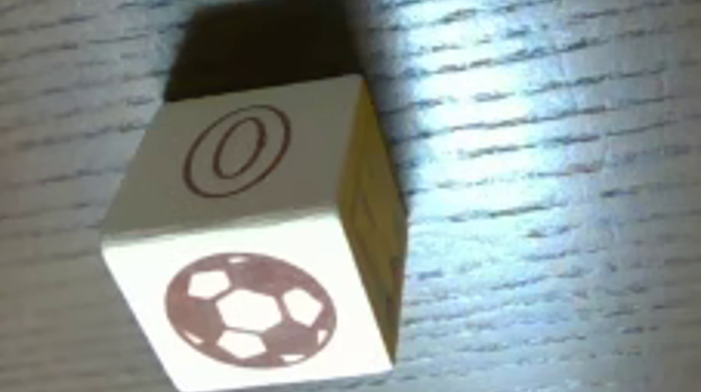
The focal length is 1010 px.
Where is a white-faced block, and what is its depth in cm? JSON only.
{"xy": [257, 214], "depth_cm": 11.7}
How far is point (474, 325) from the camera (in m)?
0.168
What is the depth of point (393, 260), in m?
0.140
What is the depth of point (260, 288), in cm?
12.2
